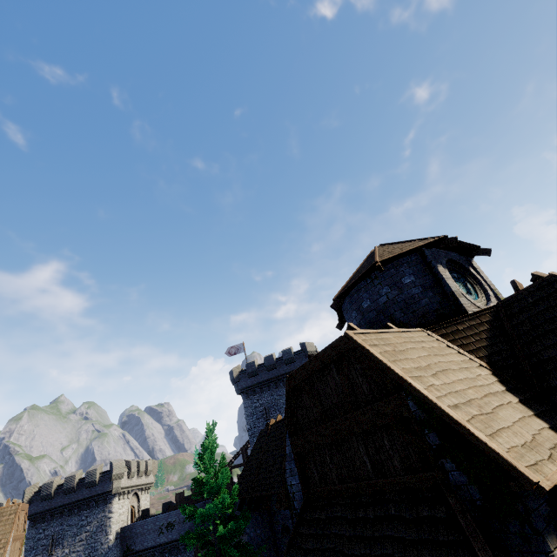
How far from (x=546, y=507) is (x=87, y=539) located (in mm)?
45598

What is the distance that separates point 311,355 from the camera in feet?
28.7

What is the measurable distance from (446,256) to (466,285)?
1262mm

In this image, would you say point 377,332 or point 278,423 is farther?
point 278,423

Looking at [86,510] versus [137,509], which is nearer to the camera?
[86,510]

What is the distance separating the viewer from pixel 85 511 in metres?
32.7

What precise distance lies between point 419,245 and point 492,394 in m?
5.38

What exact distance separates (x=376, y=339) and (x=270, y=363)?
99.6ft

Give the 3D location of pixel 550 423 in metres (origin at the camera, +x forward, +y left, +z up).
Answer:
(4.99, -4.88, -2.60)

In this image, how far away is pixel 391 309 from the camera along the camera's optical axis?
31.1ft

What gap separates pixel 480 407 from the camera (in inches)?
194

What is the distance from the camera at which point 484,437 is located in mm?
4117

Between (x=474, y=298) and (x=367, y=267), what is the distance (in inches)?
150

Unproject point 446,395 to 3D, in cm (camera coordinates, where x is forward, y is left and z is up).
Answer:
(507, -305, -213)

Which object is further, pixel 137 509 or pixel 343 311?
pixel 137 509

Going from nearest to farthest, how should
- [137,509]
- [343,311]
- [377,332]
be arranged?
[377,332], [343,311], [137,509]

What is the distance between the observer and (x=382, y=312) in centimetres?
970

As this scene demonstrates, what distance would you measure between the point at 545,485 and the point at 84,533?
46.1m

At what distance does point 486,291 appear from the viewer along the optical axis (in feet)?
33.6

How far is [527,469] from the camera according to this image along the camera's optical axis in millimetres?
3705

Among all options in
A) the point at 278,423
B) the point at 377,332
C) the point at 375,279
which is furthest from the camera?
the point at 278,423

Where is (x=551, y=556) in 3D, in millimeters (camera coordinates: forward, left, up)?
(3381, -3312, -3376)

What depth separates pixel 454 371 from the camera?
6098 mm
